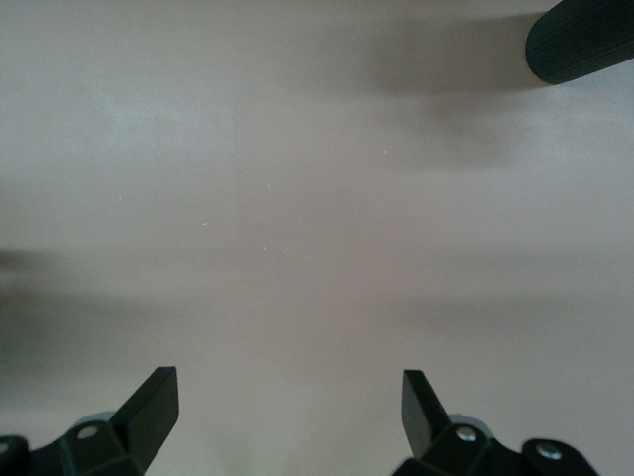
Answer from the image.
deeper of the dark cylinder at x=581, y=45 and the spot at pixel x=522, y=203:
the spot at pixel x=522, y=203
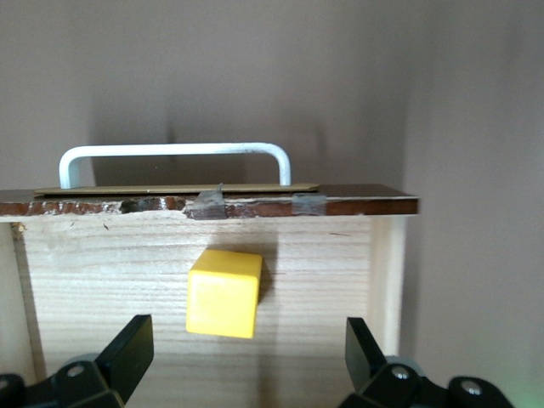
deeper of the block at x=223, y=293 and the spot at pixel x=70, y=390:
the block at x=223, y=293
